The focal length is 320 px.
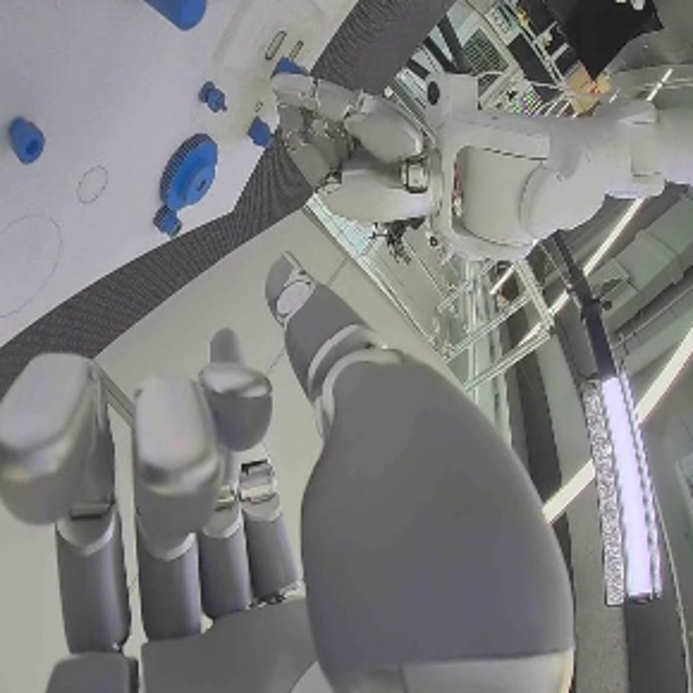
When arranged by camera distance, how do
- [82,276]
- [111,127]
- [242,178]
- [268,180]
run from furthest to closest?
[268,180] → [242,178] → [82,276] → [111,127]

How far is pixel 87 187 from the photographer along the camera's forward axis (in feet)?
0.518

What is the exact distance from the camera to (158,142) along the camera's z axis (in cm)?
20.0

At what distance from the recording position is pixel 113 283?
264mm

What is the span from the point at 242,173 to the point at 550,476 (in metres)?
2.747

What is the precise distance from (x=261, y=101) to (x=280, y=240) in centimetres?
102.4

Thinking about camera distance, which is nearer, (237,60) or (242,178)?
(237,60)

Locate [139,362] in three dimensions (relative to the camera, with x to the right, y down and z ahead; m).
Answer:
(-0.691, 0.023, 0.941)

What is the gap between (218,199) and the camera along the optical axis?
0.362 metres

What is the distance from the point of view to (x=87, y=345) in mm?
277

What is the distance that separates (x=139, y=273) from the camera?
1.005 feet

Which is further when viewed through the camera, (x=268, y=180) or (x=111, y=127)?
(x=268, y=180)

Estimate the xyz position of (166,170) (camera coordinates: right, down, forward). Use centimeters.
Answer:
(-14.4, -12.2, 22.9)

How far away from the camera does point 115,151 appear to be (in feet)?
0.541

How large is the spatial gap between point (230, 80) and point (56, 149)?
148 mm

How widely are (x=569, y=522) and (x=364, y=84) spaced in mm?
2616

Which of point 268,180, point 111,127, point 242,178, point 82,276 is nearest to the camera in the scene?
point 111,127

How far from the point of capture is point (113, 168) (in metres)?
0.171

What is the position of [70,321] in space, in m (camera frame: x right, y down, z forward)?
(-0.248, -0.029, 0.225)

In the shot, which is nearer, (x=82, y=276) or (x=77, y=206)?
(x=77, y=206)

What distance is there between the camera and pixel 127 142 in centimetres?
17.0

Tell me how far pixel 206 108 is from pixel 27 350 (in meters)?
0.216

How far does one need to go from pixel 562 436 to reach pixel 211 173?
115.64 inches
